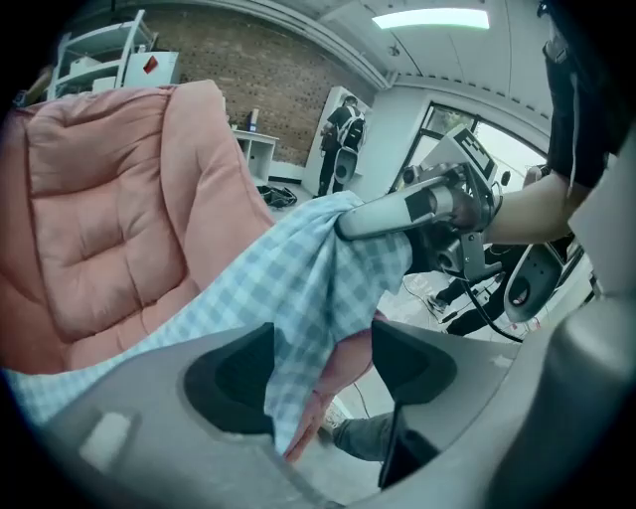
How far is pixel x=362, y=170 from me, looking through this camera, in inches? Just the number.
119.0

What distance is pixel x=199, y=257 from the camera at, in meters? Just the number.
0.212

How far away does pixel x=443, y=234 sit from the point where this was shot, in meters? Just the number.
0.128

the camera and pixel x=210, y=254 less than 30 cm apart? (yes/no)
yes

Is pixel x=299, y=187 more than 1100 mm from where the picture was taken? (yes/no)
yes

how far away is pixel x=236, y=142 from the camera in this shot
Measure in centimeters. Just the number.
25.1

